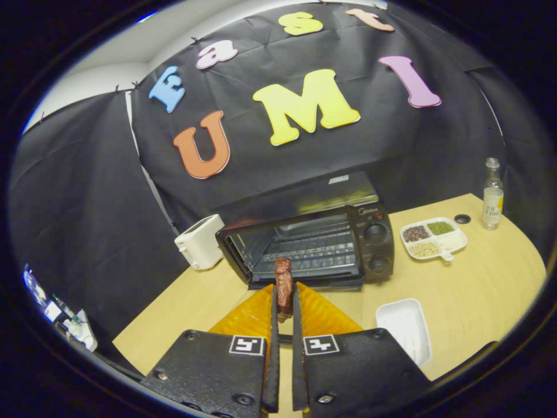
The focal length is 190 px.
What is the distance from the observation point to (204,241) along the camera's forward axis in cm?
62.9

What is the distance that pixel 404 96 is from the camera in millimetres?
437

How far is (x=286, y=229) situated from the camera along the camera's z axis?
1.901ft

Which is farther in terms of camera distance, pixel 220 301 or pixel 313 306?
pixel 220 301

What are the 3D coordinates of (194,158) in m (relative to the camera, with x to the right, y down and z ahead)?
(-0.399, -0.273, 0.793)

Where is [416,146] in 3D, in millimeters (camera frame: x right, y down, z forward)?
(504, -269, 510)

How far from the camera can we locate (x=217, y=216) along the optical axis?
733mm

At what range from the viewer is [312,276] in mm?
371

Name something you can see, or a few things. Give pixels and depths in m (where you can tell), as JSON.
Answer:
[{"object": "black toaster oven", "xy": [317, 244], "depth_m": 0.479}, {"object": "white toaster", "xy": [200, 241], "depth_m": 0.613}, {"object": "glass bottle", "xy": [492, 194]}, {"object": "wooden table", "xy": [478, 302]}, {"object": "orange mat", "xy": [319, 316], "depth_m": 0.088}, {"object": "white empty tray", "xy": [406, 328], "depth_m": 0.164}]

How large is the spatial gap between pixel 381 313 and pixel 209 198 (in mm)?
834

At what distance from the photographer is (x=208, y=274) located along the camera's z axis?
23.24 inches

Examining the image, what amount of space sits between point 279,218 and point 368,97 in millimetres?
614

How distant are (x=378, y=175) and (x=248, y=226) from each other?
20.50 inches

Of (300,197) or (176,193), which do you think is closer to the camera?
(300,197)

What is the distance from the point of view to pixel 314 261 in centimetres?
41.8

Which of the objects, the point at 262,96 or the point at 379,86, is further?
the point at 262,96

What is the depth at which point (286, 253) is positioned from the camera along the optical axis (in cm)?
47.8

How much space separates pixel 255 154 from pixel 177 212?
597 mm
